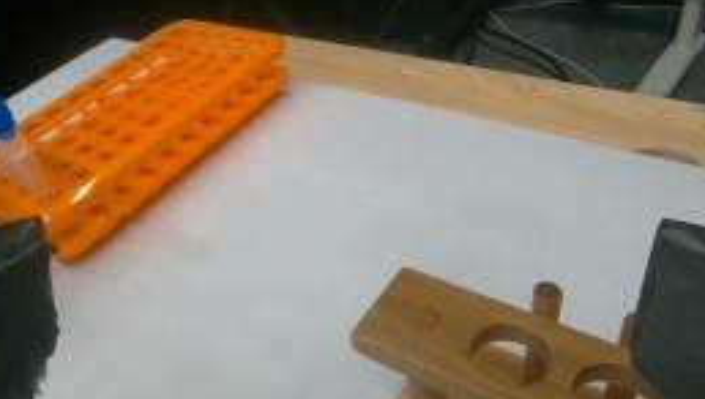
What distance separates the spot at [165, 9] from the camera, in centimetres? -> 151.2cm
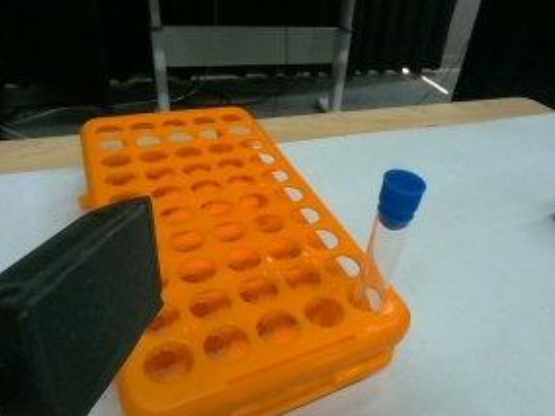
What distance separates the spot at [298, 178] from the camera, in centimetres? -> 28.0cm
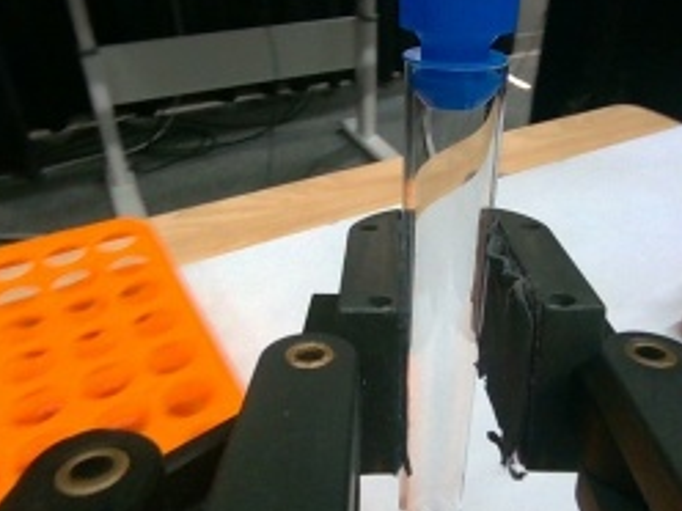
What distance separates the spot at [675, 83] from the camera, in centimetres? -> 119.0cm
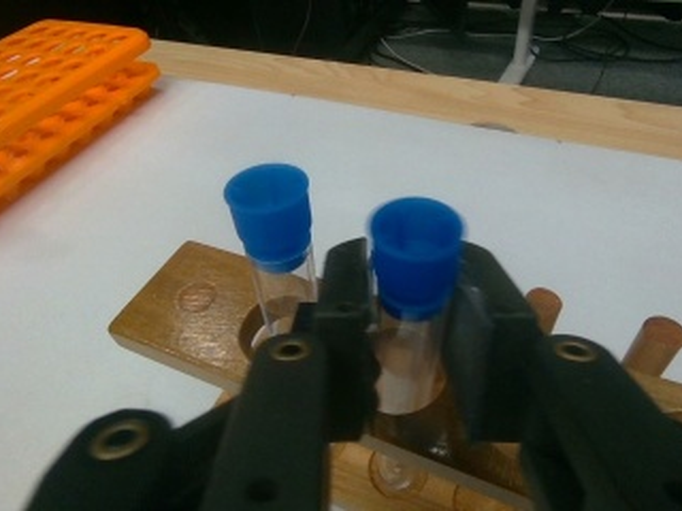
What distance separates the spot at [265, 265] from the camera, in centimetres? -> 9.7cm
